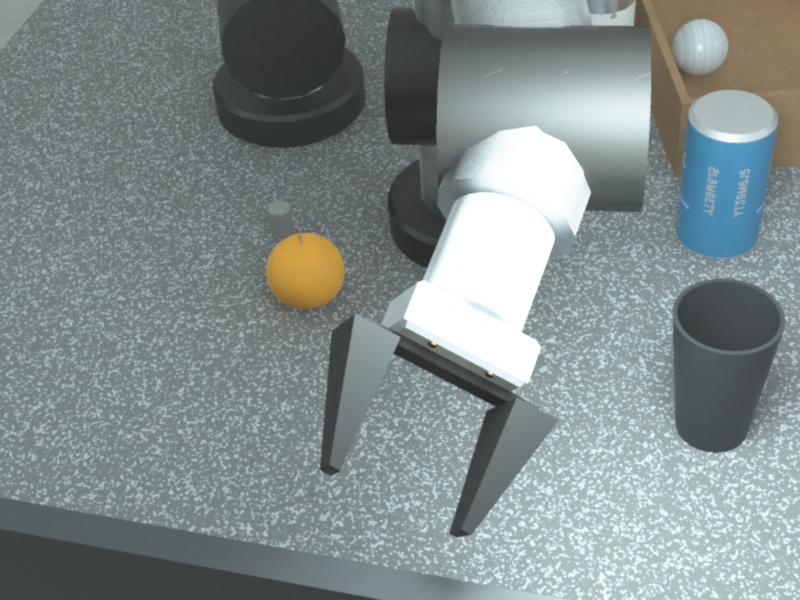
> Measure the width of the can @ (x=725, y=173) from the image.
64 mm
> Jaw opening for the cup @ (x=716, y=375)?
61 mm
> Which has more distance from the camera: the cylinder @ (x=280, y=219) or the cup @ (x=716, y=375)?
the cylinder
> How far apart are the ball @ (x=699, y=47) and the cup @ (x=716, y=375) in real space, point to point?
457 mm
